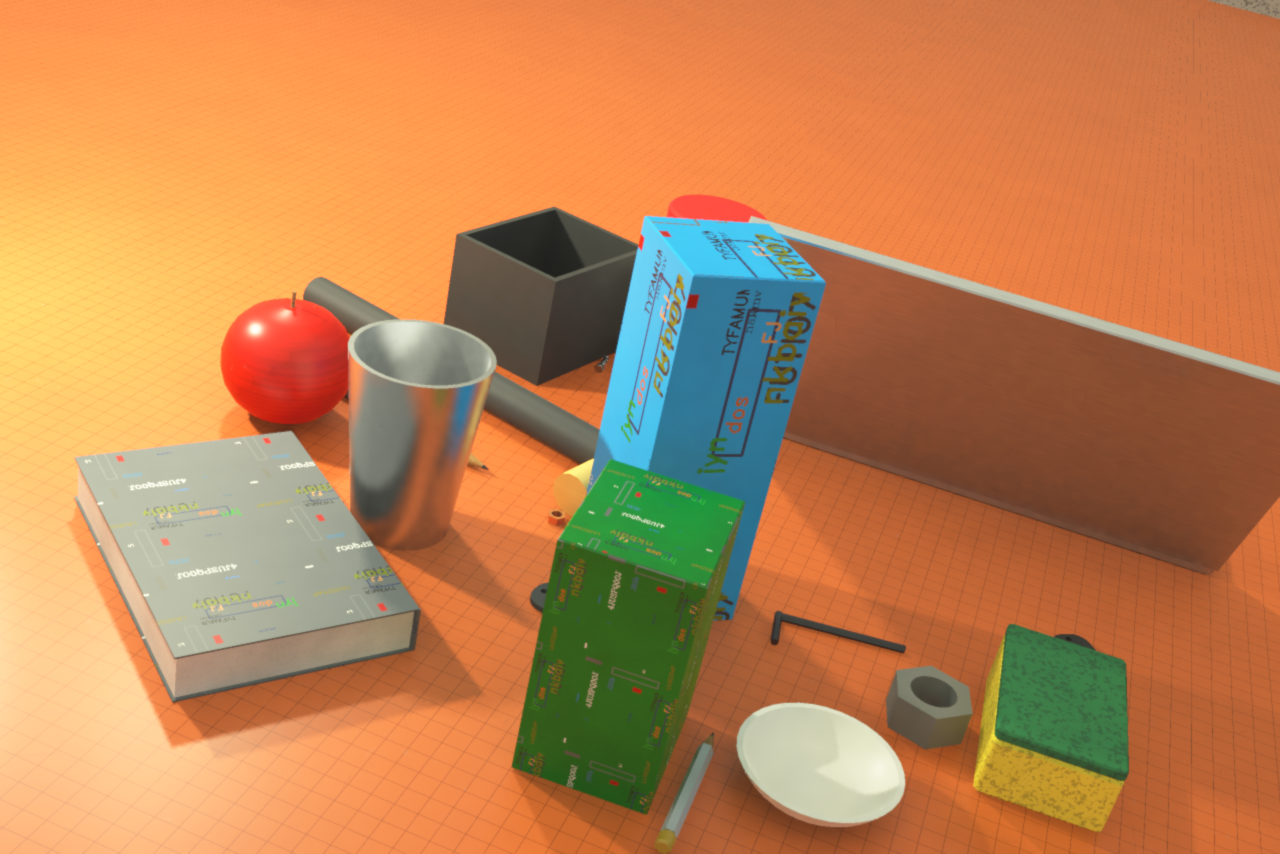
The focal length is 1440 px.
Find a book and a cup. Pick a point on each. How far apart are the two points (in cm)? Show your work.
Book: at (240, 563), depth ≈ 70.9 cm
Cup: at (412, 426), depth ≈ 74.3 cm
Gap across the image ≈ 10.4 cm
Depth gap = 74.3 - 70.9 = 3.4 cm
Total distance = √(gap across the image² + depth gap²) = √(10.4² + 3.4²) = 10.9 cm
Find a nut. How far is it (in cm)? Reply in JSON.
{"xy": [556, 517], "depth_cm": 84.1}
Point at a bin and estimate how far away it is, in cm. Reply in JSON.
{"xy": [538, 305], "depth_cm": 96.9}
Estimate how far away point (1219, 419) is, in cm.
80.8
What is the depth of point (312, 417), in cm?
86.7
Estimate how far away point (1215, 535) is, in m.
0.904
